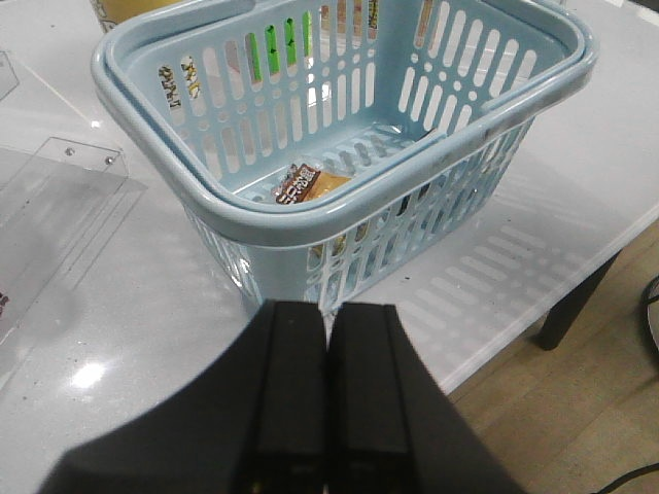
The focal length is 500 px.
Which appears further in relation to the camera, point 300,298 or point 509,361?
point 509,361

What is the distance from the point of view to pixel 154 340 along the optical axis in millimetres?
402

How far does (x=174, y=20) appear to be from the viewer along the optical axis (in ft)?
1.195

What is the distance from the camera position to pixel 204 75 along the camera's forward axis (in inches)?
16.08

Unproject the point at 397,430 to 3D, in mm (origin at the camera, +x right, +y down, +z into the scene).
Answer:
(10, 30, 74)

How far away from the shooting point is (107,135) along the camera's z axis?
0.554 m

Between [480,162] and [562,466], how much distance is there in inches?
37.26

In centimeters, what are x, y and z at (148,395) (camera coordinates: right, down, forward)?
(-13.4, 12.6, 37.4)

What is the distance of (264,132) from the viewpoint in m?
0.493

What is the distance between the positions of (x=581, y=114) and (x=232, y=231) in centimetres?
49.6

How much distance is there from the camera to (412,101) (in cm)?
52.1

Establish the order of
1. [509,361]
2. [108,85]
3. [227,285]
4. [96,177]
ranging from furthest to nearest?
[509,361] → [96,177] → [227,285] → [108,85]

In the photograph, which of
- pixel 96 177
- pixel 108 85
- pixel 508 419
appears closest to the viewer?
pixel 108 85

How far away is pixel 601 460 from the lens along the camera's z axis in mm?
1073

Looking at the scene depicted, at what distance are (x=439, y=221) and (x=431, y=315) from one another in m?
0.081

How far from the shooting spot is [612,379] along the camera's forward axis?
1191 mm

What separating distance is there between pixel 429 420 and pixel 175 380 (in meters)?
0.344

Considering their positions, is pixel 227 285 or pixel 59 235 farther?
pixel 59 235

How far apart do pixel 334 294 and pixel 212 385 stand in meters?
0.320

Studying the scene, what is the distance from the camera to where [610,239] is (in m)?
0.478

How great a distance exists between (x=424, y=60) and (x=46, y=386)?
0.425 metres

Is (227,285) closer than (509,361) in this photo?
Yes

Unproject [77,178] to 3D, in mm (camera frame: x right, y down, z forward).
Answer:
(-254, -46, 511)
